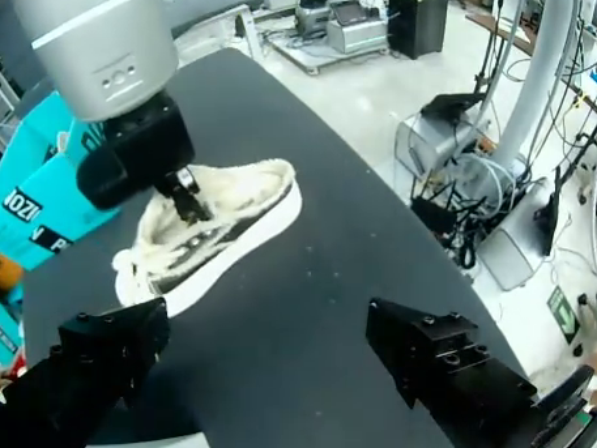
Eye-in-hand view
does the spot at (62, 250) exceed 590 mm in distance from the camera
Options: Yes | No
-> No
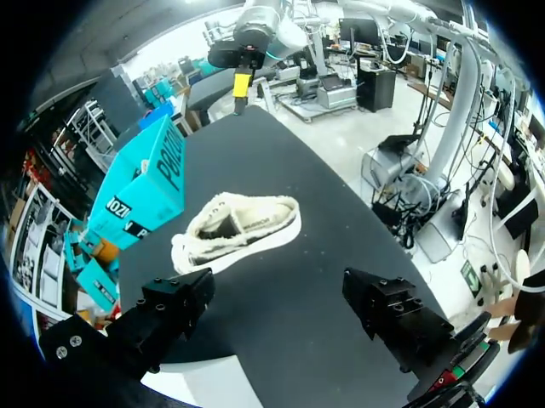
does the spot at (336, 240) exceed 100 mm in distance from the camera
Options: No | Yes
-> Yes
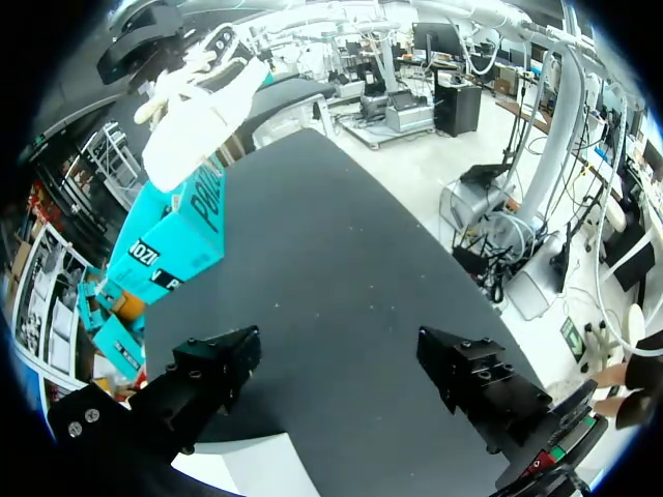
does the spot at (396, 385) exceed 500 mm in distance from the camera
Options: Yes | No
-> No
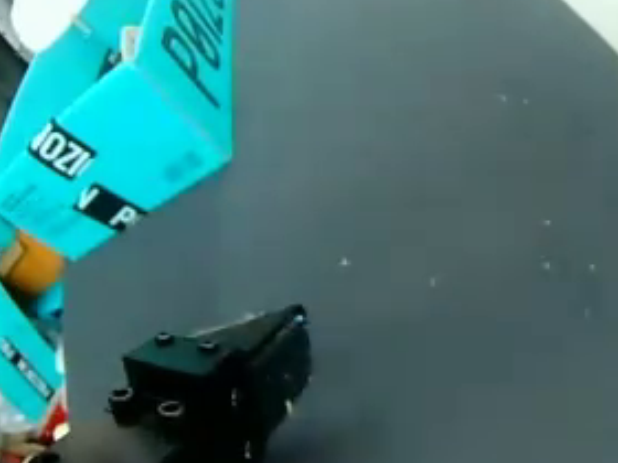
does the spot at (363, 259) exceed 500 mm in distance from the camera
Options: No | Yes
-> No
